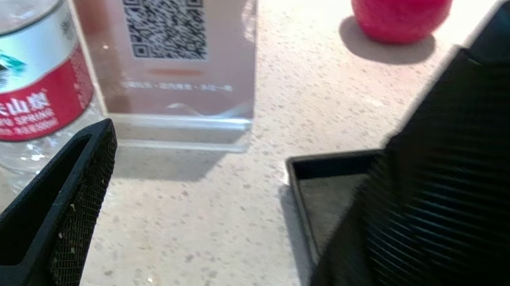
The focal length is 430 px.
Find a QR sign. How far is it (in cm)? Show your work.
Location: (165, 11)
Edge pixels: (127, 25), (204, 25)
Apparent size = 204 - 127 = 77 px
Actual size ≈ 4.5 cm
Distance from the camera = focal length · actual size / apparent size = 430 · 4.5 / 77 = 25.1 cm
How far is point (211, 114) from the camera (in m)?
0.29
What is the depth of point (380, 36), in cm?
36.5
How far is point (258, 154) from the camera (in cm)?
28.6
